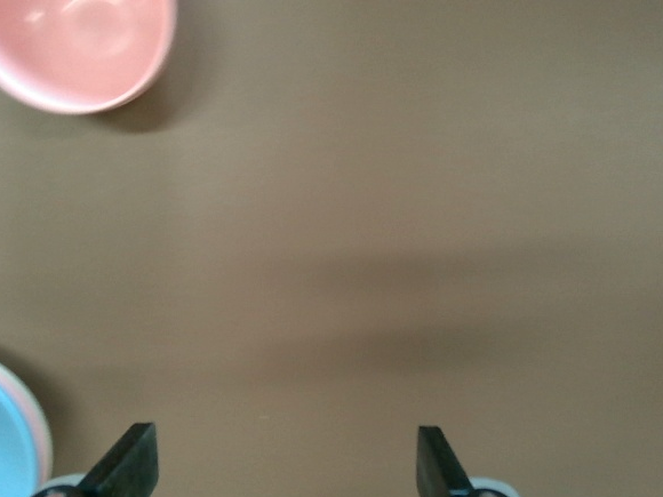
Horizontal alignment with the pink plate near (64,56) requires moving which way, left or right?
left

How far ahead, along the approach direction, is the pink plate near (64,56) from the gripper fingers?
19.2 cm

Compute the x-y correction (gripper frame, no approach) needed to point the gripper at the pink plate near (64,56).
18.0 cm to the left / 20.4 cm up

